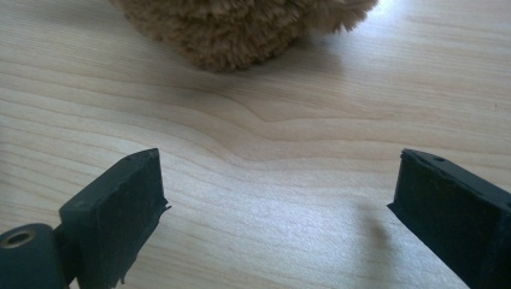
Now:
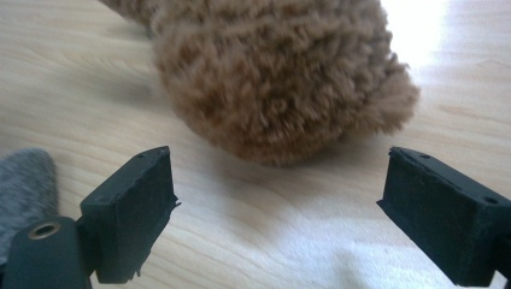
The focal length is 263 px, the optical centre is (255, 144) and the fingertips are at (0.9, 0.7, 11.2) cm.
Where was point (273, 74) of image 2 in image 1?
out of view
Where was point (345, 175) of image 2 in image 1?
[306, 80]
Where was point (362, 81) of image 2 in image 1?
out of view
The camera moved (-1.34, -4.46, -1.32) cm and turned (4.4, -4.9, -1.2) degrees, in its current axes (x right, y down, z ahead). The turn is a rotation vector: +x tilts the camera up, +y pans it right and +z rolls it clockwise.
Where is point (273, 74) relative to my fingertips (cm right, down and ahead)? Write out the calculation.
Match in image 1: out of view, so can't triangulate
Depth by eye: about 10.9 cm
Right of the camera = (x - centre x) * depth / focal length = (273 - 255) * 10.9 / 263 = 0.7 cm
Down from the camera = (y - centre y) * depth / focal length = (74 - 144) * 10.9 / 263 = -2.9 cm
Offset = (right, down, depth) - fingertips = (0.7, -2.9, 10.9) - (0.9, 0.7, 11.2) = (-0.2, -3.6, -0.3) cm
Would the fingertips close on that exact spot? no
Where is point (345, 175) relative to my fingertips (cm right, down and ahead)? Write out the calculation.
Match in image 1: (306, 80)
Lens distortion: small
With the camera's turn undone = (306, 80) rotated by (-4.4, 4.9, 1.2) degrees = (330, 101)
Shift in y = 101 - 175 = -74 px
Pixels from centre = 101 - 144 = -43 px
Depth = (focal length * move down - pixels from centre * move ahead) / shift = (263 * (-4.46) - (-43) * (-1.32)) / (-74) = (-1172.98 - 56.76) / (-74) = -1229.74 / (-74) = 16.6 cm
Right of the camera = (x - centre x) * depth / focal length = (345 - 255) * 16.6 / 263 = 5.7 cm
Down from the camera = (y - centre y) * depth / focal length = (175 - 144) * 16.6 / 263 = 2.0 cm
Offset = (right, down, depth) - fingertips = (5.7, 2.0, 16.6) - (0.9, 0.7, 11.2) = (4.8, 1.3, 5.4) cm
Would the fingertips close on that exact spot? no
